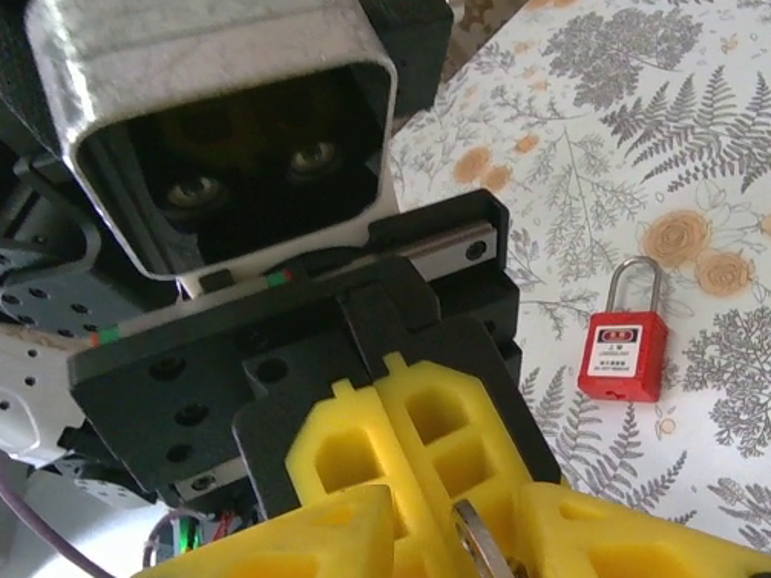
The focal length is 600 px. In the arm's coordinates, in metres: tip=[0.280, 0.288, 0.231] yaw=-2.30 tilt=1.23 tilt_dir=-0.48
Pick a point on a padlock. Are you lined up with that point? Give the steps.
Padlock: at (621, 350)
Where the gripper would land if it went straight down: (458, 512)
Gap right in the image ≈ -0.021 m, ignoring height (the point only appears right of the landing spot because of the viewpoint)
Gap up in the image ≈ 0.146 m
Image right, in the arm's axes = (cos(yaw), sin(yaw)) = (cos(-2.30), sin(-2.30)) = (-0.666, -0.746)
Image up, in the arm's axes = (-sin(yaw), cos(yaw)) = (0.746, -0.666)
Move = gap right · image right + gap up · image up = -0.021 · (-0.666, -0.746) + 0.146 · (0.746, -0.666) = (0.123, -0.082) m
Target = tip + move = (0.280, 0.288) + (0.123, -0.082) = (0.403, 0.206) m
Distance to move = √(0.123² + (-0.082)²) = 0.148 m
Lined up (within 0.02 m)? 0.148 ≥ 0.02, so no
